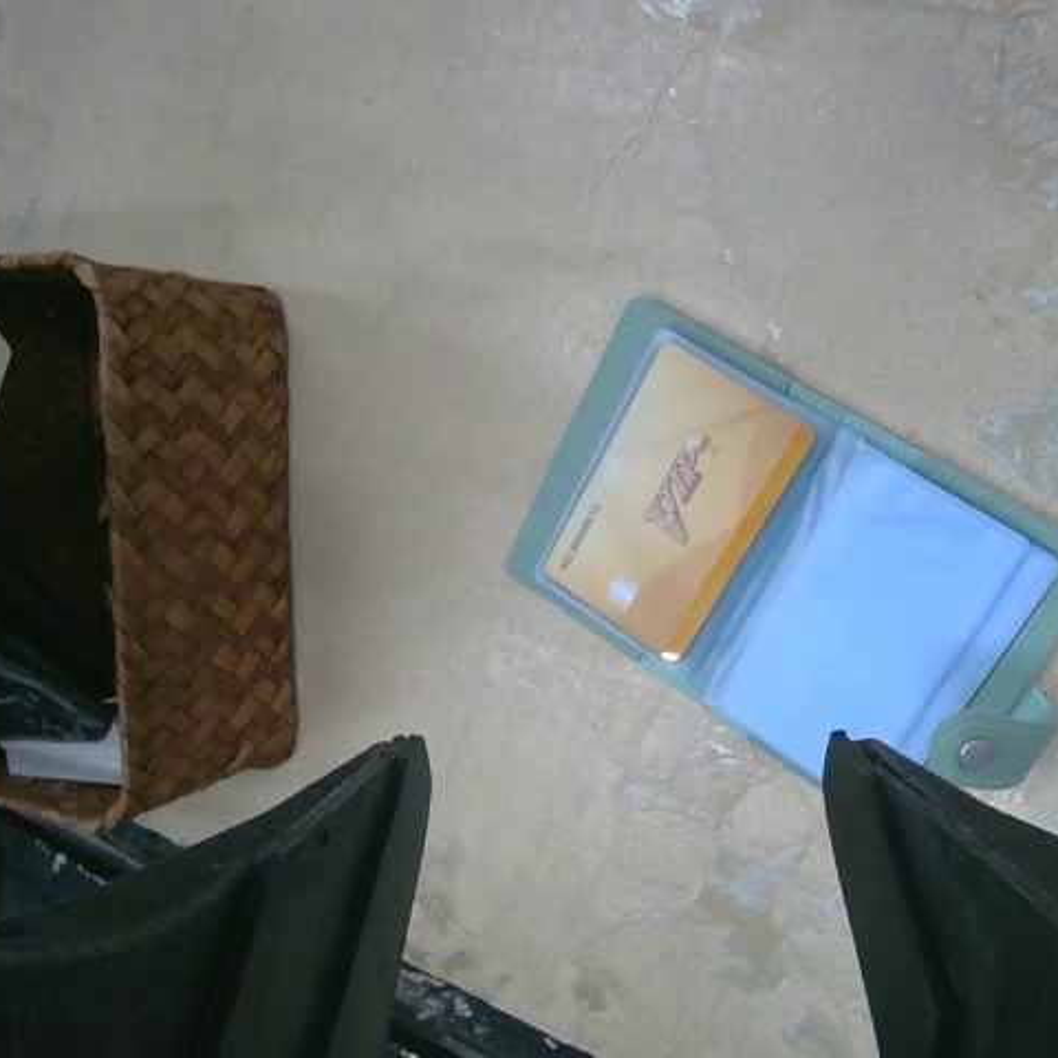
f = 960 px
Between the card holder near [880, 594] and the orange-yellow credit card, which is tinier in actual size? orange-yellow credit card
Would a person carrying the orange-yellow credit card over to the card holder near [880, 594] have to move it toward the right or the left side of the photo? right
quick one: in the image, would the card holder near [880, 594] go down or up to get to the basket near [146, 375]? up
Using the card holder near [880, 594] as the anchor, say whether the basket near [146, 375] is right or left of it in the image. left
